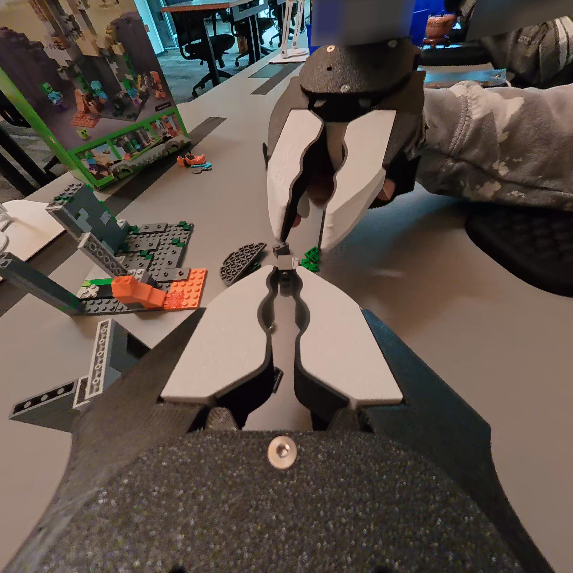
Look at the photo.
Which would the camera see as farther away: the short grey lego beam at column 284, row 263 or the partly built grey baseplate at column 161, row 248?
the partly built grey baseplate

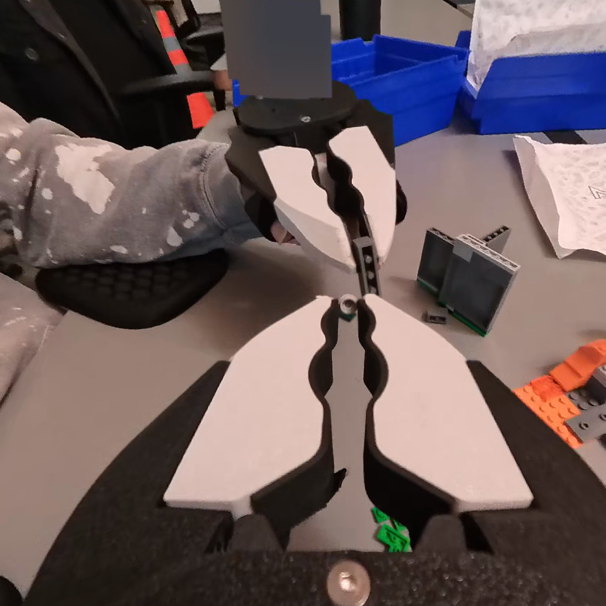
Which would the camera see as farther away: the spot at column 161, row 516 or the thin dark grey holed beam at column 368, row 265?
the thin dark grey holed beam at column 368, row 265

